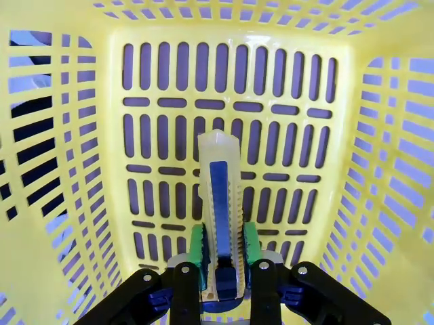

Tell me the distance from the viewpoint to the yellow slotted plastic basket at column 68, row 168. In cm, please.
13.7 cm
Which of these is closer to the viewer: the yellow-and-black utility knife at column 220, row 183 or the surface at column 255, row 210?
The yellow-and-black utility knife at column 220, row 183
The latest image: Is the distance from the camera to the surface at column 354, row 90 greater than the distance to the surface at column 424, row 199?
Yep
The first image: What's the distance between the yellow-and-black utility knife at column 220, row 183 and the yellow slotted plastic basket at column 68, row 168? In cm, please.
9.7 cm
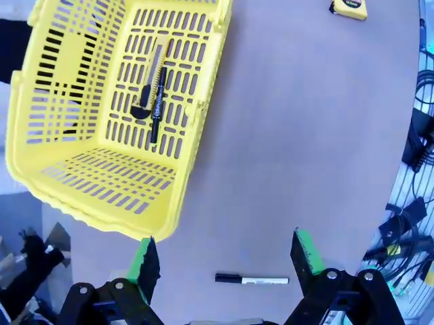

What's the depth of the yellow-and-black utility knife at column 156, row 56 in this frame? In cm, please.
37.0 cm
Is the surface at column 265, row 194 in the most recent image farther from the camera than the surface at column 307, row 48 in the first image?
Yep
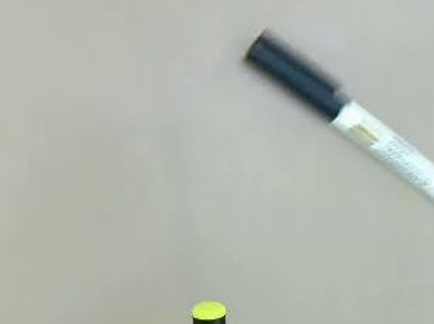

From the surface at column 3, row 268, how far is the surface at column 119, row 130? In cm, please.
8.7 cm
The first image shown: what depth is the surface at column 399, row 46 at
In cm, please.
10.4 cm
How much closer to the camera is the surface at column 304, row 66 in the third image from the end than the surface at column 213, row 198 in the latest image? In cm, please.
10.2 cm
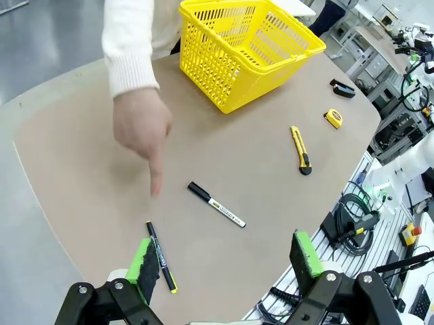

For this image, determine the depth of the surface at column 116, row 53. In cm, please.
34.0 cm
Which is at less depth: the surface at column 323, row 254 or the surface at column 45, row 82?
The surface at column 323, row 254
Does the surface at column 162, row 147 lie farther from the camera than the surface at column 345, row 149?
Nope
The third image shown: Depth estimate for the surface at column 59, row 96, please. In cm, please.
25.0 cm
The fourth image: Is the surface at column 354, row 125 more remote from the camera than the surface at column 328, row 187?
Yep
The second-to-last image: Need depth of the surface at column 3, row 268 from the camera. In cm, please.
25.2 cm
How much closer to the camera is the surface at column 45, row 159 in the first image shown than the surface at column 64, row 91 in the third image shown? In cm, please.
13.6 cm
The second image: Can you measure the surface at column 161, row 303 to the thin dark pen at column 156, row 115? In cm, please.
39.0 cm
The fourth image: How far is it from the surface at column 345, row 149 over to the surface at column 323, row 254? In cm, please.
33.5 cm
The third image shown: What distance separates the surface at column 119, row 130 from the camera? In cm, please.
25.4 cm
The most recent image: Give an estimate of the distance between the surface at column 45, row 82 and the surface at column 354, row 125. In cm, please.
191.6 cm
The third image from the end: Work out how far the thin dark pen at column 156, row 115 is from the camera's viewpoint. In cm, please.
38.1 cm
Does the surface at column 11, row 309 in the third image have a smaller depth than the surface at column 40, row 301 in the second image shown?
Yep
